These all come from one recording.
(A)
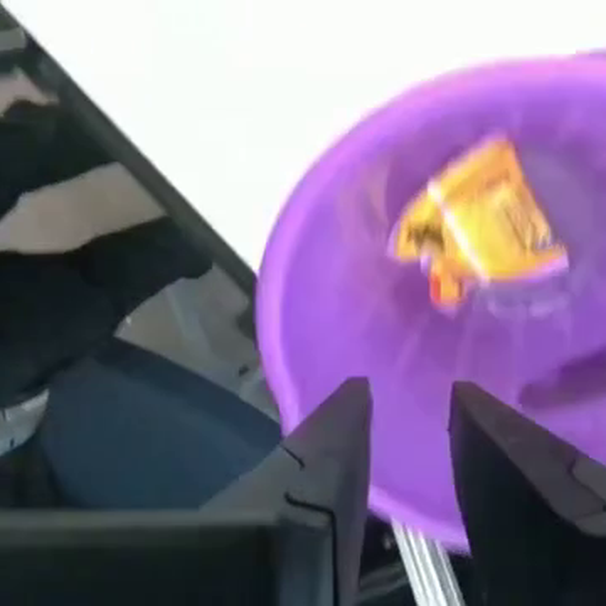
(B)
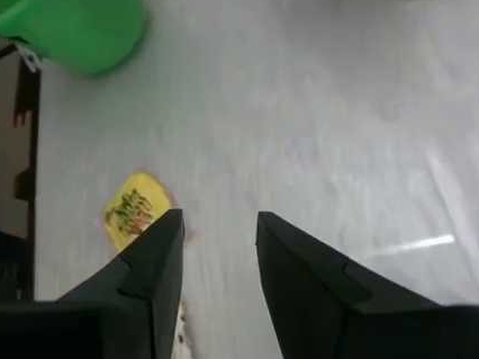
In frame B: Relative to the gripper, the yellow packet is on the left.
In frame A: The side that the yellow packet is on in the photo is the right.
